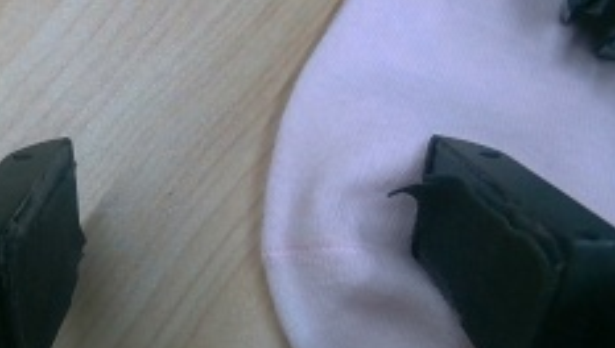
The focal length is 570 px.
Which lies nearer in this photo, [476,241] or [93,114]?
[476,241]

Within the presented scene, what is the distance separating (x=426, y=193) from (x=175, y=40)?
0.206 ft

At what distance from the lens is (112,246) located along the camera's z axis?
10.1cm

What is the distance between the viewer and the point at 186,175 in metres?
0.110

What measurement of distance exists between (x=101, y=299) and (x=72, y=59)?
52 mm

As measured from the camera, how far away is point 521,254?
0.238 ft

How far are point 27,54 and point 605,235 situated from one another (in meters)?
0.106

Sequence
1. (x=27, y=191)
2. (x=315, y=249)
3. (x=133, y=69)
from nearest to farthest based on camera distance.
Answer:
(x=27, y=191), (x=315, y=249), (x=133, y=69)

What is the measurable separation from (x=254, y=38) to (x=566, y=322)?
0.276 ft

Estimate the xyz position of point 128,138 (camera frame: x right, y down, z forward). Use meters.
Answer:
(-0.036, -0.007, 0.110)

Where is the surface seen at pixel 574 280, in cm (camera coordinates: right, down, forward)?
(2.8, 1.2, 6.7)

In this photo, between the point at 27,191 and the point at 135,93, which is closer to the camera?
the point at 27,191

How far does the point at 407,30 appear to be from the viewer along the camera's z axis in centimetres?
11.7

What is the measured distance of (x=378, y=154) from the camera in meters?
0.103

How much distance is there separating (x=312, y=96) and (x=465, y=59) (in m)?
0.031

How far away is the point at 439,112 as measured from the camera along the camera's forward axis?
0.110m

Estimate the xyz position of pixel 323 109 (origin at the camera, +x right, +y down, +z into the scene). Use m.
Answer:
(0.002, -0.012, 0.106)

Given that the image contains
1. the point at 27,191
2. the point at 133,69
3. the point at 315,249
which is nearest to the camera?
the point at 27,191

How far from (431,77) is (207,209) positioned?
0.160 feet

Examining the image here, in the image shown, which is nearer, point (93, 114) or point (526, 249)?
point (526, 249)

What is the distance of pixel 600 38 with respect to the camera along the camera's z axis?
0.120 meters

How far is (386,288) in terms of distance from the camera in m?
0.094

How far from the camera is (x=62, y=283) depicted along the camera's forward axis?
80 mm
